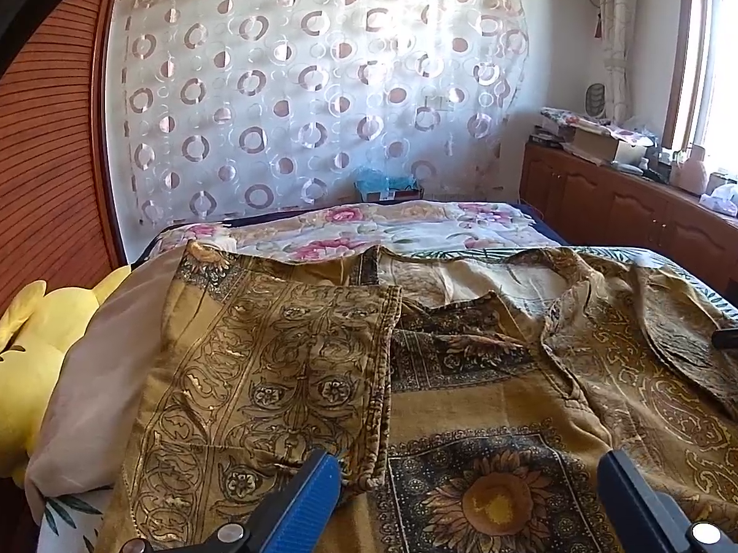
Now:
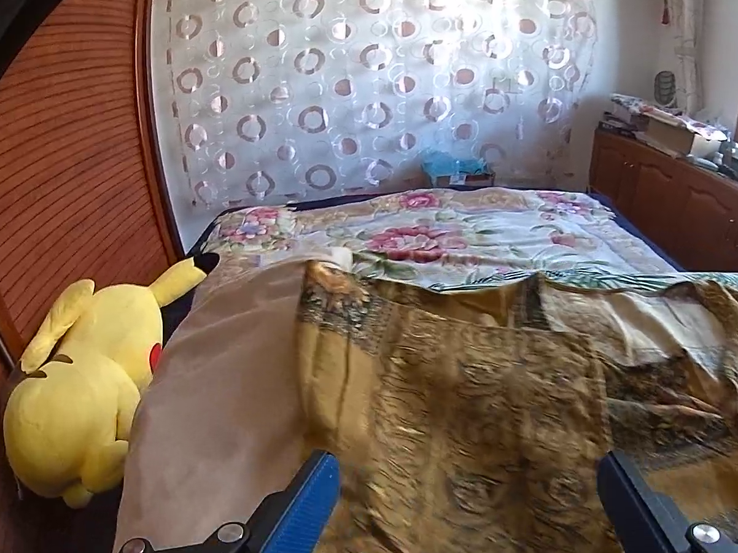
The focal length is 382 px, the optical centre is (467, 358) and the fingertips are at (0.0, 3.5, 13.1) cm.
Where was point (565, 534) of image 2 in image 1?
[328, 426]
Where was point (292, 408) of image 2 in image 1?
[158, 337]
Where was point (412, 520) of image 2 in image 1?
[216, 406]
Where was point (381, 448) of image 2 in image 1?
[206, 357]
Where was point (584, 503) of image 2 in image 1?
[349, 401]
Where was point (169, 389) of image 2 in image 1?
[85, 340]
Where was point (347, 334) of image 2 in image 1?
[205, 288]
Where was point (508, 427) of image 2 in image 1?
[304, 348]
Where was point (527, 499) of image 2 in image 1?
[305, 399]
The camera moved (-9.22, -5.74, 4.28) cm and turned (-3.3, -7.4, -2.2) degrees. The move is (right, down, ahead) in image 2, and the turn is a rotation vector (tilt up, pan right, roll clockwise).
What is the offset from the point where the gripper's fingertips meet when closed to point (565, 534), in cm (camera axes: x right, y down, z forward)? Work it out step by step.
In image 1: (328, 426)
Lens distortion: too large to triangulate
Estimated depth ≈ 15.4 cm
Right of the camera ≈ 4.4 cm
Down from the camera ≈ 7.9 cm
From the fingertips = (right, down, depth) - fingertips = (4.4, 7.9, 15.4) - (0.0, 3.5, 13.1) = (4.4, 4.4, 2.3) cm
Would the fingertips close on that exact spot? no
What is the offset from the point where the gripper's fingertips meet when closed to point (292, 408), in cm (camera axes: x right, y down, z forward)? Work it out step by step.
In image 1: (158, 337)
Lens distortion: too large to triangulate
Estimated depth ≈ 16.8 cm
Right of the camera ≈ -8.4 cm
Down from the camera ≈ 2.4 cm
From the fingertips = (right, down, depth) - fingertips = (-8.4, 2.4, 16.8) - (0.0, 3.5, 13.1) = (-8.4, -1.1, 3.7) cm
Would the fingertips close on that exact spot? no
